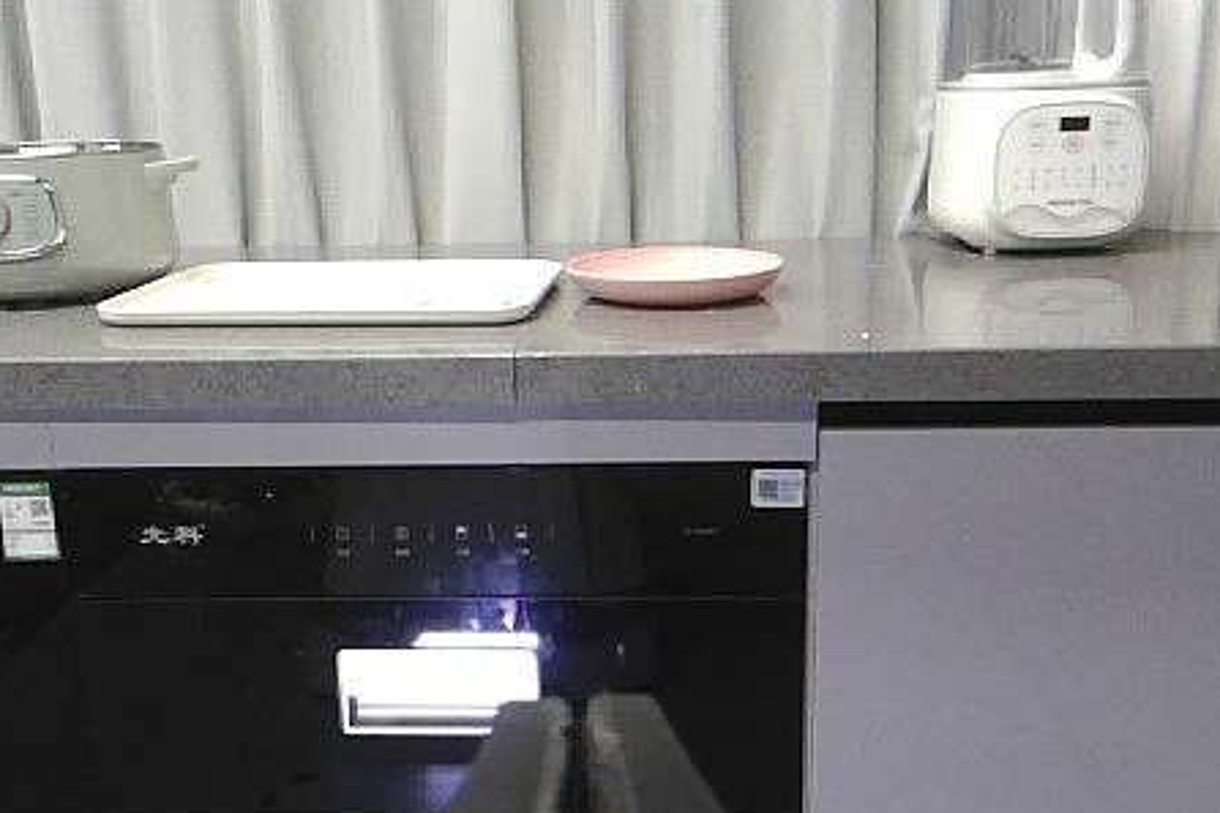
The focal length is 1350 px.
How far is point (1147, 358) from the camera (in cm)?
98.0
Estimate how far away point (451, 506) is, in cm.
106.1
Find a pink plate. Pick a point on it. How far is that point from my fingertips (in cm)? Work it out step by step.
Where the fingertips would meet: at (581, 800), depth: about 12.0 cm
Pink plate: at (749, 271), depth: about 116.6 cm
Ahead = object depth - fingertip depth = 116.6 - 12.0 = 104.6 cm
Right of the fingertips: about 14.5 cm
Down from the fingertips: about -19.6 cm
Straight-line distance = sqrt(ahead^2 + right^2 + down^2) = sqrt(104.6^2 + 14.5^2 + (-19.6)^2) = 107.4 cm
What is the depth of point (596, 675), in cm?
109.8
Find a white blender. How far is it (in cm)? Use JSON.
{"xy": [1046, 94], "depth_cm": 134.9}
